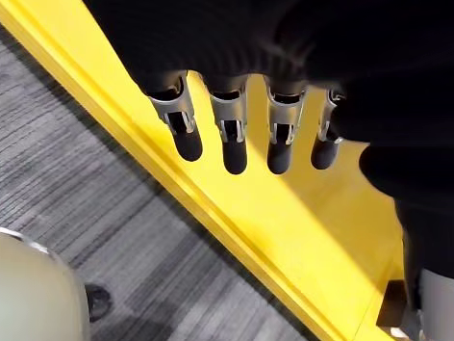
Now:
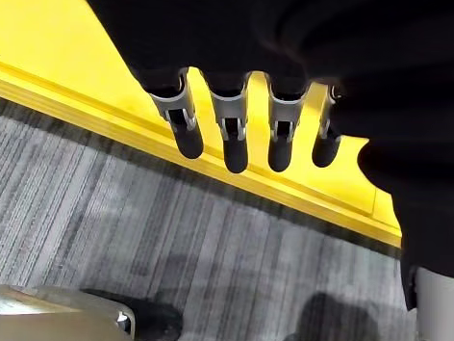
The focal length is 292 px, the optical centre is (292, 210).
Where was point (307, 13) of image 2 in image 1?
on the gripper
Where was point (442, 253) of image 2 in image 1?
on the gripper
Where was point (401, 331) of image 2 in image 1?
out of view
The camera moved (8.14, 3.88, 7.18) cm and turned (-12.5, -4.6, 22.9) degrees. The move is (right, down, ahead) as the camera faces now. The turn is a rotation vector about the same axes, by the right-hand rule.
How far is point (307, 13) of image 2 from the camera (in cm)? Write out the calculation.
In image 1: it moves with the camera, so can't triangulate
Depth by eye ≈ 5.2 cm
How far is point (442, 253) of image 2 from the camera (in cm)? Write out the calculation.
In image 1: it moves with the camera, so can't triangulate
Depth by eye ≈ 7.0 cm
